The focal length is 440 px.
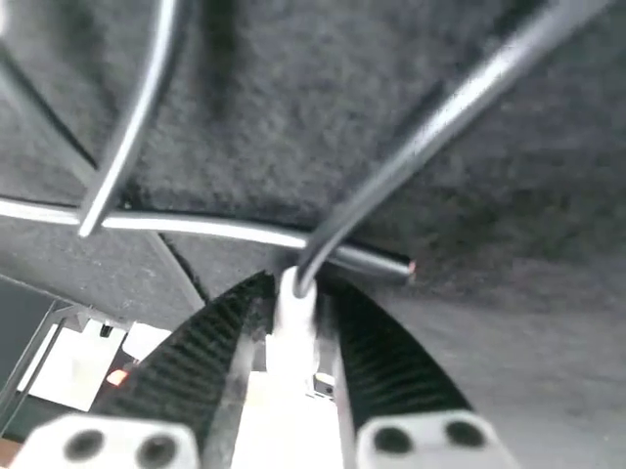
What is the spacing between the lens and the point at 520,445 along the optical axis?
261 mm

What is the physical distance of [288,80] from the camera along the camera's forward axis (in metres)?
0.066

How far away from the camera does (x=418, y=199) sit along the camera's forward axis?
83 millimetres

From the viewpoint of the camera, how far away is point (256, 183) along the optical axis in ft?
0.304

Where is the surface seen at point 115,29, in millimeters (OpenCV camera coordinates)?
(-29, -30, 67)

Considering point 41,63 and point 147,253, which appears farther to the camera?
point 147,253

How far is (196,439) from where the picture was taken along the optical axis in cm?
7.7

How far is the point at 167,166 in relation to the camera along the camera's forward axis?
0.318 feet

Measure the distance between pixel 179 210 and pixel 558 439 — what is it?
219 millimetres

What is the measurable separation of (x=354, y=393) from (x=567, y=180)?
54 millimetres

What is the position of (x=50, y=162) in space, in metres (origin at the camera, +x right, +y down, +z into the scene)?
(-0.065, -0.016, 0.112)

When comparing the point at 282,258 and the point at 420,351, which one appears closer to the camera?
the point at 420,351

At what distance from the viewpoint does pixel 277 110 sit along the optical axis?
0.236ft

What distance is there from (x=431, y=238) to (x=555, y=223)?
23 millimetres

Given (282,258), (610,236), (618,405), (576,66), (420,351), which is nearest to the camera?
(576,66)

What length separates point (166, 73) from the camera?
0.067m

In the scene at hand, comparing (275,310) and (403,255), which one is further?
(275,310)

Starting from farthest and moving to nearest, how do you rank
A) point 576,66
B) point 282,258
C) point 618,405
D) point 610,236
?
1. point 618,405
2. point 282,258
3. point 610,236
4. point 576,66

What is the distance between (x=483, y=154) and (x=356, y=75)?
2.3 cm

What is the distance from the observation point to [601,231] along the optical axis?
76mm

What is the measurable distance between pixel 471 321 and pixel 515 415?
0.111 metres

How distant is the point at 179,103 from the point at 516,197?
0.060 m

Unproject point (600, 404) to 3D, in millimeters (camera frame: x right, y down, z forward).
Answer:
(103, 62, 157)
